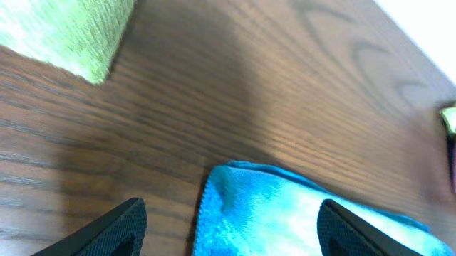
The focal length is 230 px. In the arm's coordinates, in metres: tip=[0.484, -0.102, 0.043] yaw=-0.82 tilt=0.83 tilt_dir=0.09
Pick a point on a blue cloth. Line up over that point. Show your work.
Blue cloth: pixel (261, 201)
Going straight down, the gripper lands at: (181, 197)
Error right in the image ≈ 0.053 m
Error up in the image ≈ -0.005 m
Image right, in the arm's axes = (cos(yaw), sin(yaw)) = (cos(-0.82), sin(-0.82)) = (0.682, -0.731)
Image up, in the arm's axes = (-sin(yaw), cos(yaw)) = (0.731, 0.682)
Move = error right × image right + error up × image up = 0.053 × (0.682, -0.731) + (-0.005) × (0.731, 0.682) = (0.032, -0.042) m
New position = tip + move = (0.484, -0.102) + (0.032, -0.042) = (0.516, -0.144) m
Length of the move = √(0.032² + (-0.042)²) = 0.053 m
Lined up already (within 0.02 m)? 0.053 ≥ 0.02, so no
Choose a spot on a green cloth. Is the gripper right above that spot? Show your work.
Green cloth: pixel (64, 32)
Going straight down, the gripper lands at: (181, 197)
Error right in the image ≈ -0.063 m
Error up in the image ≈ 0.073 m
Image right, in the arm's axes = (cos(yaw), sin(yaw)) = (cos(-0.82), sin(-0.82)) = (0.682, -0.731)
Image up, in the arm's axes = (-sin(yaw), cos(yaw)) = (0.731, 0.682)
Move = error right × image right + error up × image up = -0.063 × (0.682, -0.731) + 0.073 × (0.731, 0.682) = (0.010, 0.096) m
New position = tip + move = (0.484, -0.102) + (0.010, 0.096) = (0.494, -0.006) m
Length of the move = √(0.010² + 0.096²) = 0.097 m
Lined up (within 0.02 m)? 0.097 ≥ 0.02, so no
